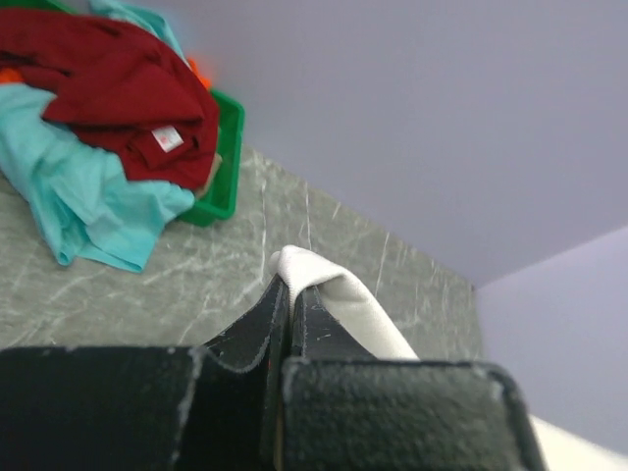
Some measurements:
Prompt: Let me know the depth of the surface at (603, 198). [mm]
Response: 773 millimetres.

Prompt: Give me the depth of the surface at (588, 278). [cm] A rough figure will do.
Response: 84 centimetres.

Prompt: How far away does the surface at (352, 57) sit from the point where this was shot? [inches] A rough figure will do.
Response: 23 inches.

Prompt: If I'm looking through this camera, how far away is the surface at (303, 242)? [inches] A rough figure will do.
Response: 28 inches.

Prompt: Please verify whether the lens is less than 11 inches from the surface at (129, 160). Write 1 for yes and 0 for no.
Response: 0

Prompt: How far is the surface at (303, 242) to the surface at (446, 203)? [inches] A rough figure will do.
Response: 13 inches.

